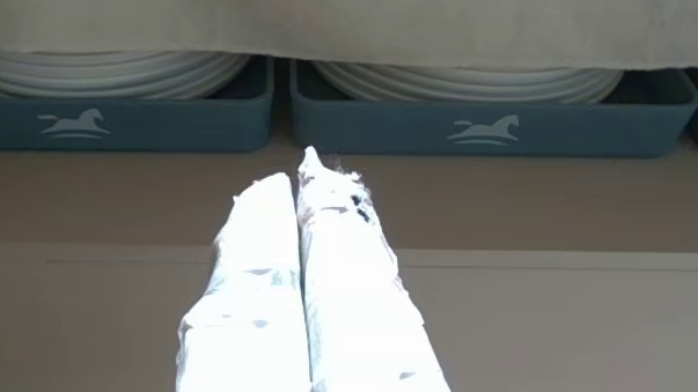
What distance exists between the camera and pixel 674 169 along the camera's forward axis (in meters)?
0.510

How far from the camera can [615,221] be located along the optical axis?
469 mm

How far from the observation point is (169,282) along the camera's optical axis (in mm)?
431

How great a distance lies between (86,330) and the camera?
17.68 inches

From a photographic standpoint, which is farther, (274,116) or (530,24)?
(274,116)

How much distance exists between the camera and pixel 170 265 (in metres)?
0.423

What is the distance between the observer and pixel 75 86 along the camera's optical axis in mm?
441

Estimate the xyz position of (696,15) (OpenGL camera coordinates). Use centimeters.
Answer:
(19.1, 10.1, -45.2)

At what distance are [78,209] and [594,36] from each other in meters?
0.317

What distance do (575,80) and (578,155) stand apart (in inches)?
2.01

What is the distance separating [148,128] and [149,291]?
10.5cm

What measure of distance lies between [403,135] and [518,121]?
71mm

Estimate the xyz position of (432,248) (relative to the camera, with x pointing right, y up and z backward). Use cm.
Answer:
(4.6, -3.0, -43.9)

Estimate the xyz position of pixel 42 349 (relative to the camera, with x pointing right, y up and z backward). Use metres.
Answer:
(-0.201, -0.100, -0.456)

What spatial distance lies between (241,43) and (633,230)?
0.257 metres

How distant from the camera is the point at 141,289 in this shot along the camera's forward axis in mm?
431

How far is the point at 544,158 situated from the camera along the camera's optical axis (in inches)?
19.91

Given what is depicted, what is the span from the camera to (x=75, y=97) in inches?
17.57

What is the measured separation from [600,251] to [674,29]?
0.435 feet
